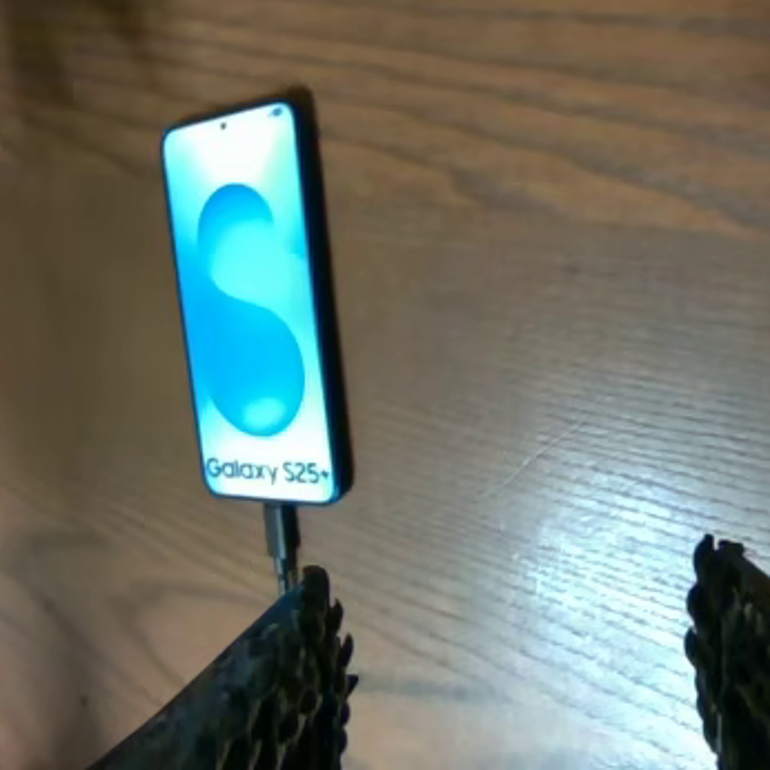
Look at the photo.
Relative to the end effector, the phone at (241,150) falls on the left.
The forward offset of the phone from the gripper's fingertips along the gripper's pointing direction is 0.215m.
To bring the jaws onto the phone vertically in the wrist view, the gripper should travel 0.031m up.
